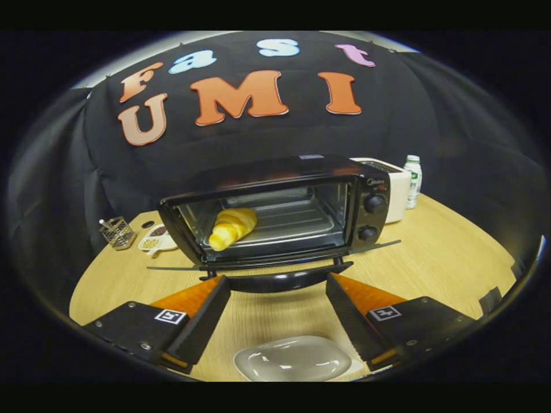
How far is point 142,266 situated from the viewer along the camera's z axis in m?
0.390

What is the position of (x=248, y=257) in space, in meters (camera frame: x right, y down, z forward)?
(-0.052, 0.111, 0.340)

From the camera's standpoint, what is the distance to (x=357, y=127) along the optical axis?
2.392 feet

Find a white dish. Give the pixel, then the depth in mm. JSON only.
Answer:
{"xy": [157, 239], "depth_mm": 480}

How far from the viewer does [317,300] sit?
254 mm

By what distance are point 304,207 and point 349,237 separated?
5.65 inches

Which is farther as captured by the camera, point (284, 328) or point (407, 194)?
point (407, 194)

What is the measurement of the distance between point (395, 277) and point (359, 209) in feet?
0.515

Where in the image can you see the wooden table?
[450, 252]

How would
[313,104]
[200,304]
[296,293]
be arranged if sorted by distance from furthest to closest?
[313,104]
[296,293]
[200,304]

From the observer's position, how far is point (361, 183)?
0.850 ft

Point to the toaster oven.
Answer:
[278,212]

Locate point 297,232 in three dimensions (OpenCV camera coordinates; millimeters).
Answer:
(40, 53, 332)

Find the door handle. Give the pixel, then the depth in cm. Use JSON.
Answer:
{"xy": [278, 281], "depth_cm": 15.0}

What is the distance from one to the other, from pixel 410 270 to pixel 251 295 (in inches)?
11.57

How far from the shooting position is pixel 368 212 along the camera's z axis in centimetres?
27.8

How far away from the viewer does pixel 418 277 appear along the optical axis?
0.239 m

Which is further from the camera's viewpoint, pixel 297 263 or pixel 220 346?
pixel 297 263

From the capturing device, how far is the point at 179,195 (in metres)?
0.264

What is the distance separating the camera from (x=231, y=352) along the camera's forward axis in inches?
7.02

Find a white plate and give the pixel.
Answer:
(292, 359)

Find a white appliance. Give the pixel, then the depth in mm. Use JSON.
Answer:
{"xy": [395, 192], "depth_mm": 362}

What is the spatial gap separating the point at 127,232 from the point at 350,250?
2.339 ft
